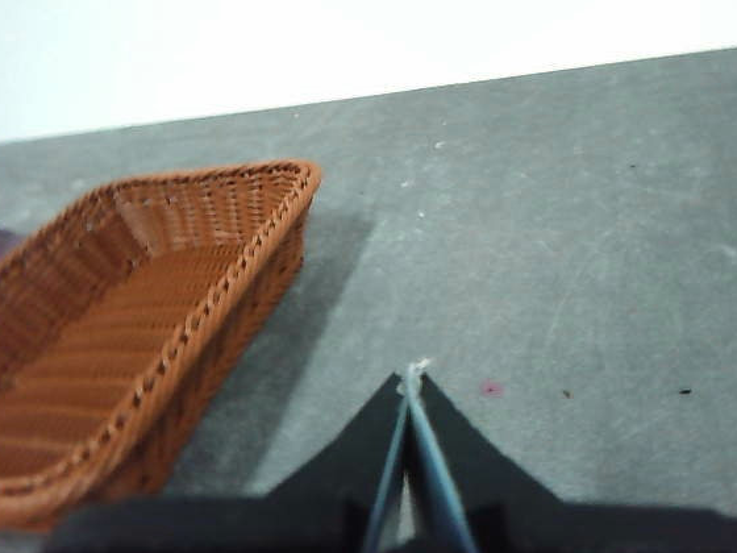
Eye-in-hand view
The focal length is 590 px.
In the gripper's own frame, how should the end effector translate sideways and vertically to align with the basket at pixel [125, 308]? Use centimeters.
The gripper should go 19.8 cm to the left and 10.0 cm down.

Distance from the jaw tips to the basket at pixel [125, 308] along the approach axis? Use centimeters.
Close to 25.7 cm.

